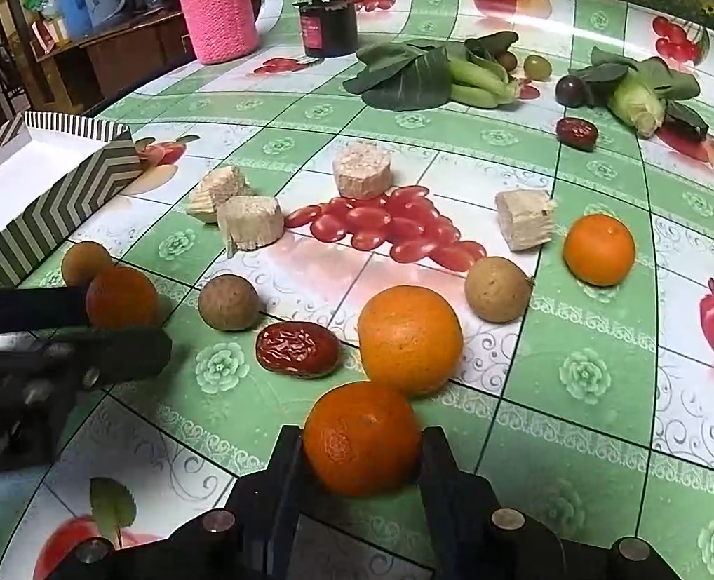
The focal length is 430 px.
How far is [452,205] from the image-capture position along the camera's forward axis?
20.4cm

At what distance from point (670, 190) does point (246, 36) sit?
44.3 cm

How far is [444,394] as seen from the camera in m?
0.138

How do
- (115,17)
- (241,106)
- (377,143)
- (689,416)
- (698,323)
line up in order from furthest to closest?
(115,17) → (241,106) → (377,143) → (698,323) → (689,416)

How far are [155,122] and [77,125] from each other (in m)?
0.074

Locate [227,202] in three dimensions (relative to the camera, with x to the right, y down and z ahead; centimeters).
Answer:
(-6.1, -4.2, 19.4)

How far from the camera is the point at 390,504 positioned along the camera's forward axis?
114 mm

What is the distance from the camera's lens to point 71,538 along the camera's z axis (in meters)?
0.106

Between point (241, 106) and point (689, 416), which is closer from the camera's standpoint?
point (689, 416)

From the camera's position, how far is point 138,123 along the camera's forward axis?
34.0 cm

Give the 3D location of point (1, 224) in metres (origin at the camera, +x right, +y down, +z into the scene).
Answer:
(-0.269, -0.057, 0.244)

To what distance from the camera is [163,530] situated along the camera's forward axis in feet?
0.361

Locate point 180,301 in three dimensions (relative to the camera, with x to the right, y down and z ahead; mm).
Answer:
(-77, 4, 178)

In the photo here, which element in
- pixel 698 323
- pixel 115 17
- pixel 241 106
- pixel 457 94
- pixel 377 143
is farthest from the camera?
pixel 115 17

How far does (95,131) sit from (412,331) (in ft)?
0.933

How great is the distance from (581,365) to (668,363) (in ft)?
0.133

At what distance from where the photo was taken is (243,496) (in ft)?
0.266

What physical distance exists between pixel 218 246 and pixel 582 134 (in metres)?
0.220

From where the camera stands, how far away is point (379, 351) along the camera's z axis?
0.405ft

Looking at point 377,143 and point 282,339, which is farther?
point 377,143

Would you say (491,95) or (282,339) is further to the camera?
(491,95)

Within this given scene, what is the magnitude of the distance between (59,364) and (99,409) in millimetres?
56

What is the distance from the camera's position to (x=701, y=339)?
140 mm
